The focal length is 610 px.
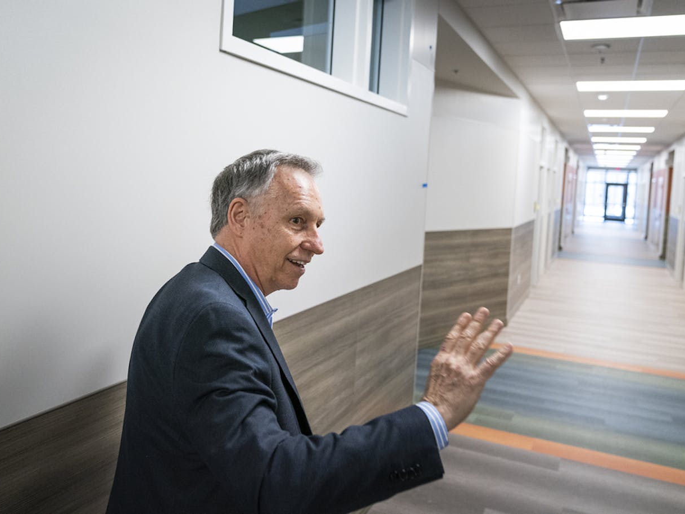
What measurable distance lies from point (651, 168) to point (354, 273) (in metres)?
22.3

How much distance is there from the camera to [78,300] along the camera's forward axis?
145 centimetres

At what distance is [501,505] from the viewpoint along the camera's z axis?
3356 mm

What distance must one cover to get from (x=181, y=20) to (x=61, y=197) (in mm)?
649

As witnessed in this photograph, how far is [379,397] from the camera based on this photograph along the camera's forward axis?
3.60 m

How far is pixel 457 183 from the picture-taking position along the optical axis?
23.1ft

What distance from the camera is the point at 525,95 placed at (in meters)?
8.61

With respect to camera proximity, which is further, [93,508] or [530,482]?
[530,482]

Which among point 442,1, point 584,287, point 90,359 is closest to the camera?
point 90,359

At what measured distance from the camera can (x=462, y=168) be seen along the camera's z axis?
706 centimetres

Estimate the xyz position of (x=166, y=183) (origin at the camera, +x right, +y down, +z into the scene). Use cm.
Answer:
(-49, -21, 172)

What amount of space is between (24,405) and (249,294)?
0.54 meters

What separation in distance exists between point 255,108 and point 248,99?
57 millimetres

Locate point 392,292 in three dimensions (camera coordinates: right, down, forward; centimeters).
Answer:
(31, 21, 372)

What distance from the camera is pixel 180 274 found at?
134 centimetres

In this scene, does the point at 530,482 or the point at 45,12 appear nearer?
the point at 45,12

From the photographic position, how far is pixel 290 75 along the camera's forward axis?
2296 millimetres

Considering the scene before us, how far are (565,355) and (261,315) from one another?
598cm

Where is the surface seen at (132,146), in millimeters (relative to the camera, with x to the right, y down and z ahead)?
(-537, -282, 1570)

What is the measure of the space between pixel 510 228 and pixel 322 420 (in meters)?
5.97

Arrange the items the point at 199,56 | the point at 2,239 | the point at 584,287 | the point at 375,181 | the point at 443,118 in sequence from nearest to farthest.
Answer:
the point at 2,239
the point at 199,56
the point at 375,181
the point at 443,118
the point at 584,287

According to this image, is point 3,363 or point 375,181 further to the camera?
point 375,181

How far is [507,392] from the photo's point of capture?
212 inches
